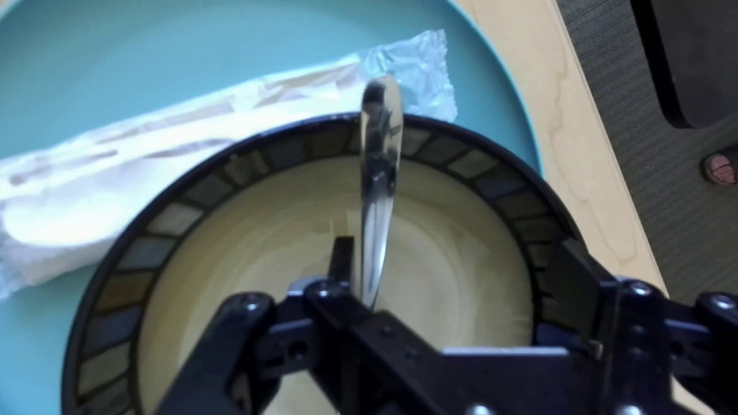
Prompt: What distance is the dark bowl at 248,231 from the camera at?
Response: 17.5 cm

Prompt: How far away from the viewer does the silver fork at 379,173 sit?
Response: 13.7 cm

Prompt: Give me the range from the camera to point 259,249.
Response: 18.3 cm

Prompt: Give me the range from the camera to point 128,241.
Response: 12.7 cm

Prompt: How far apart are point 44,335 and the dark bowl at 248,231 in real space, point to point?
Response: 9.7 cm

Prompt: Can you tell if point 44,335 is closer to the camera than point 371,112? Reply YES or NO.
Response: NO

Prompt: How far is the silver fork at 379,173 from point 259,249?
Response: 7.4 cm

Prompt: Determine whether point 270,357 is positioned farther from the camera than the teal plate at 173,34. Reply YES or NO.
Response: NO

